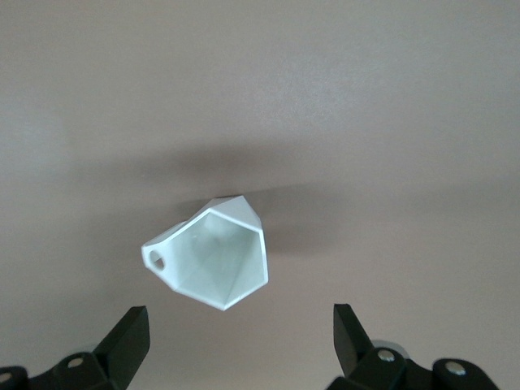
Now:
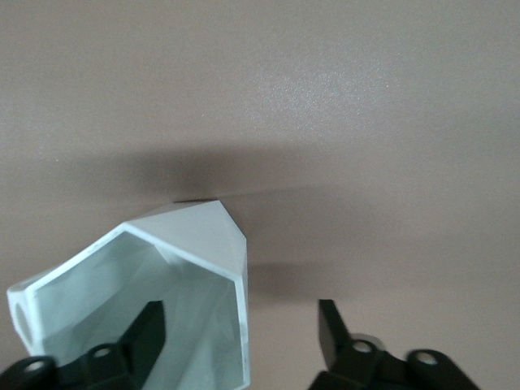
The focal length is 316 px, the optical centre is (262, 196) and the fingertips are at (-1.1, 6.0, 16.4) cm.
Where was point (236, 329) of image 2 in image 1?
[260, 256]
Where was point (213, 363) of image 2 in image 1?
[249, 275]
